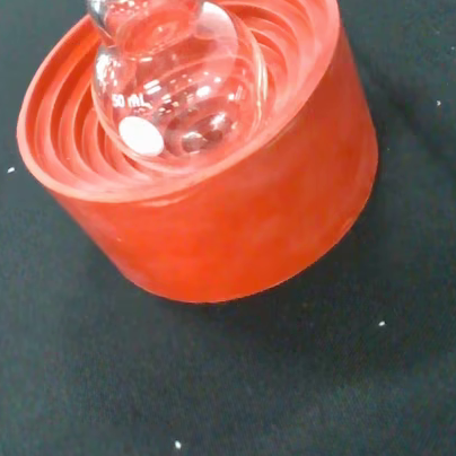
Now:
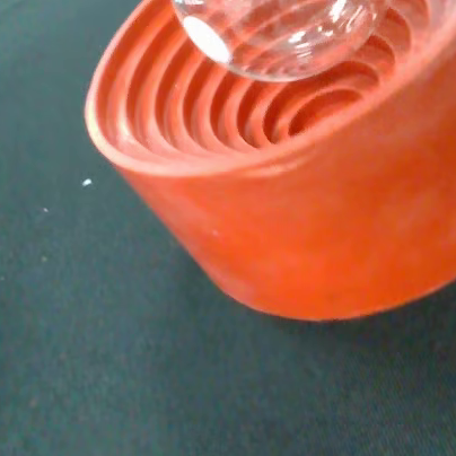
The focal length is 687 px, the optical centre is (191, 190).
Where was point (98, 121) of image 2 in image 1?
[28, 142]
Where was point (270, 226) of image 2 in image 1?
[160, 238]
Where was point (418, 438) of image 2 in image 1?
[256, 392]
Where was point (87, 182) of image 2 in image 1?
[11, 170]
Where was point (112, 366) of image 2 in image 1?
[31, 333]
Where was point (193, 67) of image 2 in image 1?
hidden
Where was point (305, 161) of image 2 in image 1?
[186, 198]
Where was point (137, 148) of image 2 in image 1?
[59, 169]
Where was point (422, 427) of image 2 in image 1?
[259, 384]
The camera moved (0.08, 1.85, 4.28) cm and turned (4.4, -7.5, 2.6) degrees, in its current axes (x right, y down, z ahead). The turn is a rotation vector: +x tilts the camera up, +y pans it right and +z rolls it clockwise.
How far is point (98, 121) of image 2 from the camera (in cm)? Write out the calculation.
Same point in image 1: (28, 142)
Lens distortion: small
Without the rotation = (28, 142) rotated by (-4.4, 7.5, -2.6) degrees = (120, 201)
Shift in y = 201 - 121 = 80 px
Pixels from centre = 201 - 190 = 11 px
Depth = (focal length * move down - pixels from centre * move ahead) / shift = (687 * 1.85 - 11 * 4.28) / 80 = (1270.95 - 47.08) / 80 = 1223.87 / 80 = 15.3 cm
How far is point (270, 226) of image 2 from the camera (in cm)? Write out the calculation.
Same point in image 1: (160, 238)
Lens distortion: small
Without the rotation = (160, 238) rotated by (-4.4, 7.5, -2.6) degrees = (254, 291)
Shift in y = 291 - 226 = 65 px
Pixels from centre = 291 - 190 = 101 px
Depth = (focal length * move down - pixels from centre * move ahead) / shift = (687 * 1.85 - 101 * 4.28) / 65 = (1270.95 - 432.28) / 65 = 838.67 / 65 = 12.9 cm
